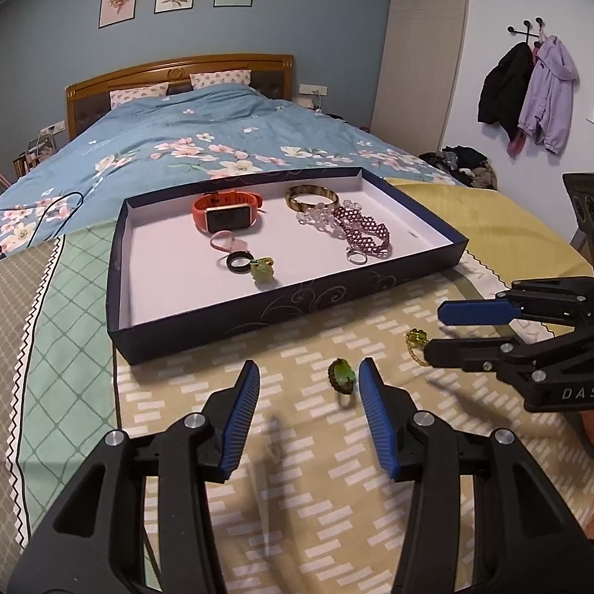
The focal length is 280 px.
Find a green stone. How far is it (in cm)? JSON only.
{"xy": [342, 377], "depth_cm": 14.7}
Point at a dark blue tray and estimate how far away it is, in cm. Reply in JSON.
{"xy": [259, 315], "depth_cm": 16.5}
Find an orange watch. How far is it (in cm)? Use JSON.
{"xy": [225, 215], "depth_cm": 23.6}
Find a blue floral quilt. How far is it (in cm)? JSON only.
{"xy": [214, 133], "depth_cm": 79.9}
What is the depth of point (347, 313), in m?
0.194
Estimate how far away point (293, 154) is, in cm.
77.8
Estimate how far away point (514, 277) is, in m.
0.256
